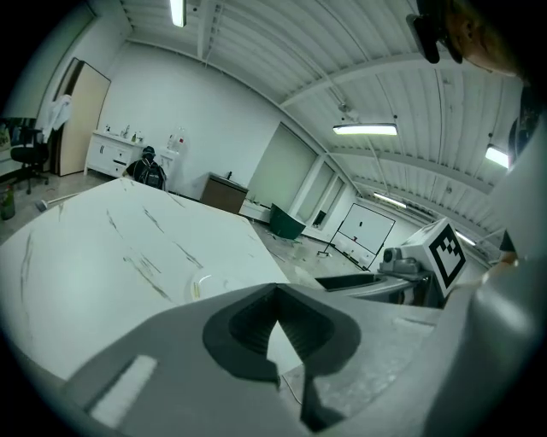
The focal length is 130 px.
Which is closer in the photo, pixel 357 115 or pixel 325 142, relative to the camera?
pixel 357 115

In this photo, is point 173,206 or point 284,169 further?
point 284,169

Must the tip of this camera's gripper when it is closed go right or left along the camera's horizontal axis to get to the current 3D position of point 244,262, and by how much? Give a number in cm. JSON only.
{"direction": "left", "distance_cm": 9.8}

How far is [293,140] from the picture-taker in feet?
9.986

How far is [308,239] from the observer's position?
4.473m

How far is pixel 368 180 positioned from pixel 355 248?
7.957 feet

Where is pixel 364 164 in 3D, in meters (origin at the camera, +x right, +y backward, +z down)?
(2.531, -3.053, -1.562)

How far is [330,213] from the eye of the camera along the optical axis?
15.207 ft

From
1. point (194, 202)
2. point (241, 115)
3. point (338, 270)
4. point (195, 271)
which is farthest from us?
point (338, 270)

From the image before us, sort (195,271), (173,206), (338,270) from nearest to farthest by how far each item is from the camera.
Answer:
(195,271)
(173,206)
(338,270)

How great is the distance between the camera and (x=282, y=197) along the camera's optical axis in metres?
3.627

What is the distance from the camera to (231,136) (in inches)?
91.79

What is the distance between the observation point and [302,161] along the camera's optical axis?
3.436m

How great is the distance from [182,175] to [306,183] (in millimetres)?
3179

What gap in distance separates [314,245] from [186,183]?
156.94 inches

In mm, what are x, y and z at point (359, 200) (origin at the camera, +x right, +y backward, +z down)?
(3477, -4730, -795)

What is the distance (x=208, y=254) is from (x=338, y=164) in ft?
14.473

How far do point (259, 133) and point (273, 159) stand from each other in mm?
716

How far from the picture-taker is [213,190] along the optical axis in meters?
2.205

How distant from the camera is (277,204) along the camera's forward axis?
3650 mm

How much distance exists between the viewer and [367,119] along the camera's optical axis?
162.2 centimetres

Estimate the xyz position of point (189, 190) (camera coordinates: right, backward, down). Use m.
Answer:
(-1.797, -2.389, -0.604)

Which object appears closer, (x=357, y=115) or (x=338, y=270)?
(x=357, y=115)

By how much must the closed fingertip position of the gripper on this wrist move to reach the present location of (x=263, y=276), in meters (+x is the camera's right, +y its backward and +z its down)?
(-0.040, -0.240, 0.112)

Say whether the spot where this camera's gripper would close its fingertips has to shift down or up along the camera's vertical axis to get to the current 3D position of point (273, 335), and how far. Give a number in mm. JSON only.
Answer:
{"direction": "down", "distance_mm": 162}

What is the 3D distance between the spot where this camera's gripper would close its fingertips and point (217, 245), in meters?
0.331

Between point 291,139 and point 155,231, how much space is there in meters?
3.545
